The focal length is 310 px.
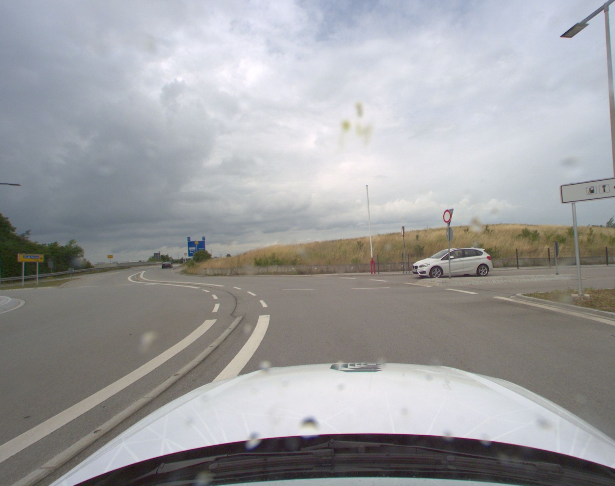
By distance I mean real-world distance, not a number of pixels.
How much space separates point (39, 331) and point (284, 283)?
1061 cm

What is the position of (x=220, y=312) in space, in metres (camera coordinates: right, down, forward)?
(-2.29, 1.88, 8.91)

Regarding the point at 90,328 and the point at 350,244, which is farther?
the point at 350,244

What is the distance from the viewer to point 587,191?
22.7ft

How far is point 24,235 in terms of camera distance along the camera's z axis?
57209 millimetres

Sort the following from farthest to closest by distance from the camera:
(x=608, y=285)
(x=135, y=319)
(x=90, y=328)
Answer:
(x=608, y=285)
(x=135, y=319)
(x=90, y=328)

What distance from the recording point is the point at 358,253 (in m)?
29.7

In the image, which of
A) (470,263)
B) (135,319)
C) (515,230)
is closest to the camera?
(135,319)

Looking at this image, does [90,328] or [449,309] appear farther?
[90,328]

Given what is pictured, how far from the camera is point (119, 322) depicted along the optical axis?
8444 mm

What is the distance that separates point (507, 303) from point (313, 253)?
24.4m

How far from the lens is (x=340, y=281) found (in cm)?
1699

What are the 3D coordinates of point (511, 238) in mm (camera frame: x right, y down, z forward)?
(23511, -520, 32394)

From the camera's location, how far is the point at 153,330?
7159mm

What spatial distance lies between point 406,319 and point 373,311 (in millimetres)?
1131

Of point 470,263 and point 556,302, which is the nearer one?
point 556,302

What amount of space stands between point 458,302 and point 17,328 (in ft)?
36.3

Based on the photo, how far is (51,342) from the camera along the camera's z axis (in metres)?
6.73

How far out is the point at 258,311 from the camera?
855 centimetres

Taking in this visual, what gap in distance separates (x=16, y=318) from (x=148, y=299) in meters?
3.60

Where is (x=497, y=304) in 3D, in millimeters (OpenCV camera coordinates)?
(4976, 1592, 7436)

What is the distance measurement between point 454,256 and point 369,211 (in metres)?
6.54

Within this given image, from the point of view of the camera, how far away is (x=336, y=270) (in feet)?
83.1
